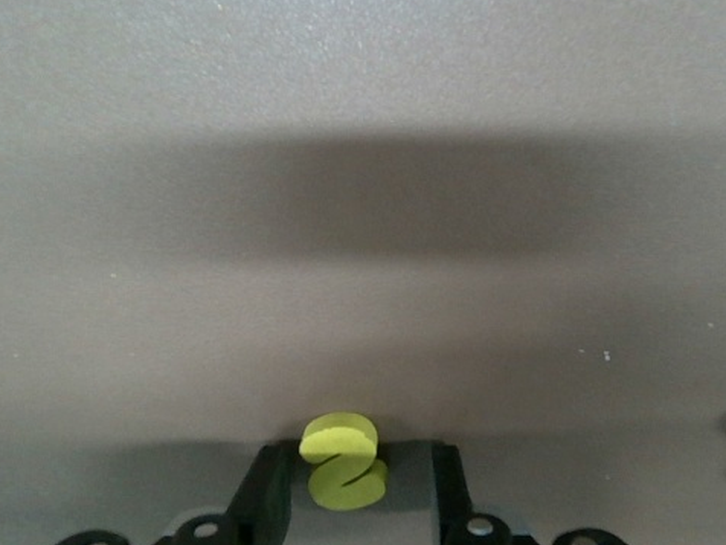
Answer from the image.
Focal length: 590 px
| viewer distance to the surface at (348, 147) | 13.8 centimeters |
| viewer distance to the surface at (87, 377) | 15.8 centimeters |
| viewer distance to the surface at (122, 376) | 15.7 centimeters |
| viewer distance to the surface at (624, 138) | 13.4 centimeters |
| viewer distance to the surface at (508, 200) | 14.0 centimeters |
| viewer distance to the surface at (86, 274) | 14.9 centimeters |
